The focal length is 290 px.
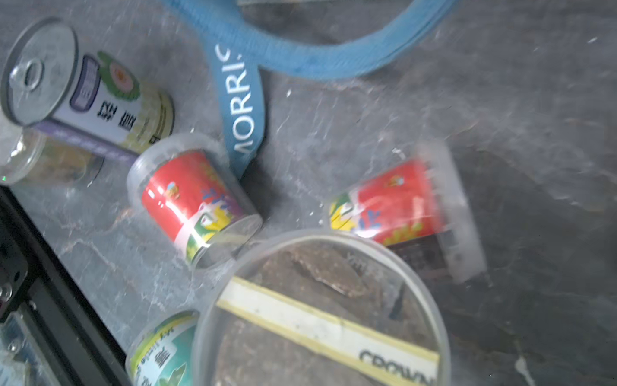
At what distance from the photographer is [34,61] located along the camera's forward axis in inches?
8.60

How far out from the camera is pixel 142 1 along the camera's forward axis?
0.320 meters

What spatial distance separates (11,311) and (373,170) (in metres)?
0.373

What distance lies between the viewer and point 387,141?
0.201 m

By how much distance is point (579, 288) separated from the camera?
148 millimetres

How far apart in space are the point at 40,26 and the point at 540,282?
36.2cm

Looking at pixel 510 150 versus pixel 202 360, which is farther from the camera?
pixel 510 150

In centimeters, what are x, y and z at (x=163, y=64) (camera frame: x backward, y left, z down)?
(-29.2, 13.8, -11.3)

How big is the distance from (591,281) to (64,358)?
40.1 centimetres

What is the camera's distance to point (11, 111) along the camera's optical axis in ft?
0.708

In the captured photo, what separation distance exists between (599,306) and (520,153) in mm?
87

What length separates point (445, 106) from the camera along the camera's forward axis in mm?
193

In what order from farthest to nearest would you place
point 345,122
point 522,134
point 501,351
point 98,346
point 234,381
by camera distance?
point 98,346 > point 345,122 > point 522,134 > point 501,351 > point 234,381

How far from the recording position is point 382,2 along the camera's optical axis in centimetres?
22.4

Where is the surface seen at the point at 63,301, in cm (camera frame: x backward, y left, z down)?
(-27.6, 23.2, 9.7)

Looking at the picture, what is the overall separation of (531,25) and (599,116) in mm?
67

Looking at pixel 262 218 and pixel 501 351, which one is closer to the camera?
pixel 501 351

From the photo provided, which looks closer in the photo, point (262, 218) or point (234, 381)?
point (234, 381)

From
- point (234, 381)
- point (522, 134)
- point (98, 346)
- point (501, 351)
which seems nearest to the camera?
point (234, 381)

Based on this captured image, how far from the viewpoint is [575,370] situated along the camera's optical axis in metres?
0.141

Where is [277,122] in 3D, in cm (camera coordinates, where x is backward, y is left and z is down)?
(-23.5, 2.4, -5.0)

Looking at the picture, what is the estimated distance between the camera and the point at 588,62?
17.0cm

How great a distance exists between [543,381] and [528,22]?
7.85 inches
